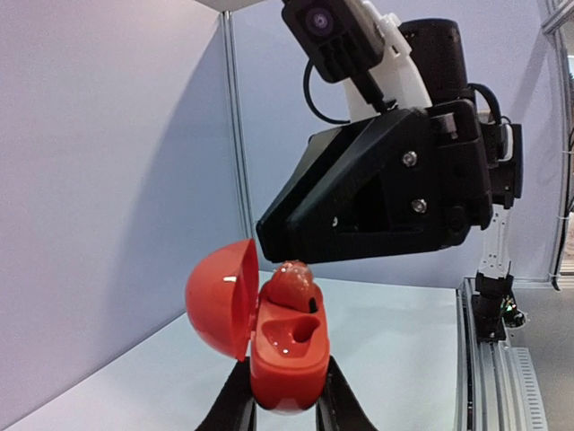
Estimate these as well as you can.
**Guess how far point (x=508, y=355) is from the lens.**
45.6 cm

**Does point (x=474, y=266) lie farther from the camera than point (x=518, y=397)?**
yes

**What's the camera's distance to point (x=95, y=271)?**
57.1 cm

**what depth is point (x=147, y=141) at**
69.9 cm

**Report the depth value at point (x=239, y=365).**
8.4 cm

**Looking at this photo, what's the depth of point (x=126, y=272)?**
64.8 cm

